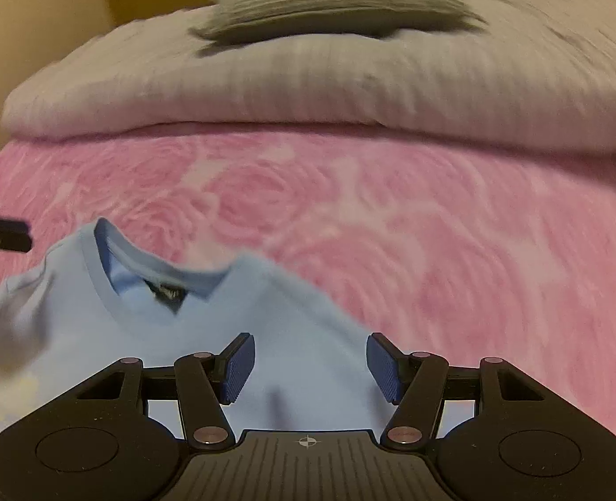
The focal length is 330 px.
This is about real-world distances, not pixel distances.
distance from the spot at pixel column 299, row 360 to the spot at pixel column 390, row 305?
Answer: approximately 0.068 m
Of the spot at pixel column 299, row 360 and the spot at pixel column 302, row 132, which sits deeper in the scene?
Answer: the spot at pixel column 302, row 132
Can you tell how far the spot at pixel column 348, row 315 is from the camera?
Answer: approximately 0.206 m
